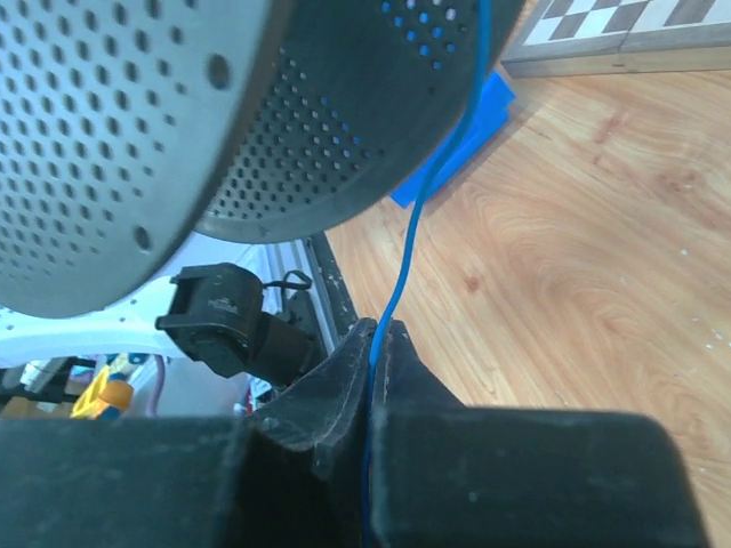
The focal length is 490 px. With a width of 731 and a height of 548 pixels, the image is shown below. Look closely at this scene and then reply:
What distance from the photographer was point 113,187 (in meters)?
0.075

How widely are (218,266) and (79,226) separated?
0.377m

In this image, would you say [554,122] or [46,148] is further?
[554,122]

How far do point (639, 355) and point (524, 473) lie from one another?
302 mm

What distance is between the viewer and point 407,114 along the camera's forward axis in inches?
4.37

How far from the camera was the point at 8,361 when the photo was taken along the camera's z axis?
1.558 ft

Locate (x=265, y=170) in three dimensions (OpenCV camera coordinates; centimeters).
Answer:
(-2.8, -2.9, 14.1)

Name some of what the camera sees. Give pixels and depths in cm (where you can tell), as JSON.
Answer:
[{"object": "perforated disc", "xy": [88, 137], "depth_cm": 7.5}, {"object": "blue cable", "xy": [411, 240]}]

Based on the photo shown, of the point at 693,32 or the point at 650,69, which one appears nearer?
the point at 693,32

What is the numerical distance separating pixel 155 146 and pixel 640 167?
0.370 metres

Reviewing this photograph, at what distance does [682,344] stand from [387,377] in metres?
0.253

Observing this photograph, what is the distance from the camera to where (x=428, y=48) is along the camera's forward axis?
0.103m

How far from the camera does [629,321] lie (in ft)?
0.985

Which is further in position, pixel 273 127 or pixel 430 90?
pixel 273 127

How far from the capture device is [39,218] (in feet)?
0.302

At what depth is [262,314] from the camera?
47.1 centimetres

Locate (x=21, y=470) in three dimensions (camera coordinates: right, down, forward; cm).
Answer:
(-2.2, 1.3, 3.3)

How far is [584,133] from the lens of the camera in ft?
1.331
